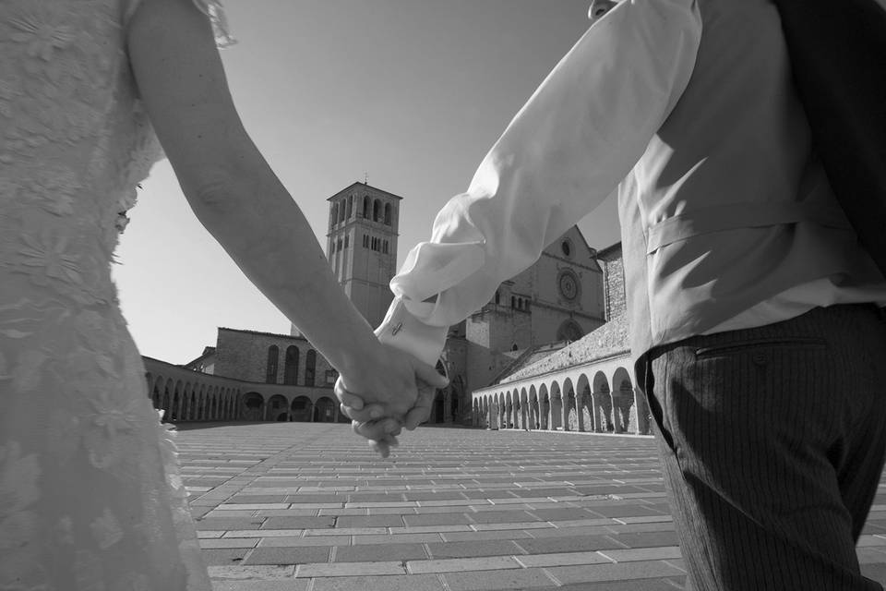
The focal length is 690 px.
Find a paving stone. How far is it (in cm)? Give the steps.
Pixel: (614, 572)
Endpoints: (551, 574), (682, 571)
Span in the image = sqrt((682 - 551)^2 + (574 - 571)^2) = 131 px
Actual span: about 45.0 cm
Distance = focal length * actual span / span in the image = 690 * 45.0 / 131 = 237.0 cm
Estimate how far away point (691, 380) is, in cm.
197.9
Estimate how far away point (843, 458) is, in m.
1.97
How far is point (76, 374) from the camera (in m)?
1.93
